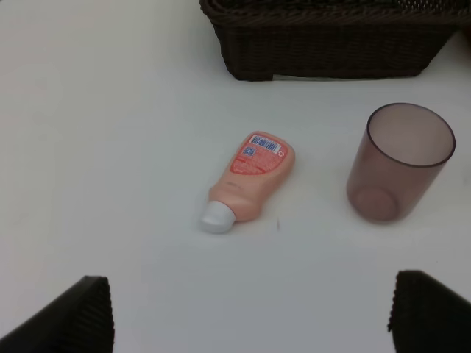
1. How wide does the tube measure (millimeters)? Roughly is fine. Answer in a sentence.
That'd be about 48 mm.
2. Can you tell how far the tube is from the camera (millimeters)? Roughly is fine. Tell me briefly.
Approximately 415 mm.
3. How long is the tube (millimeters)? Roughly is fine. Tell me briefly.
around 115 mm
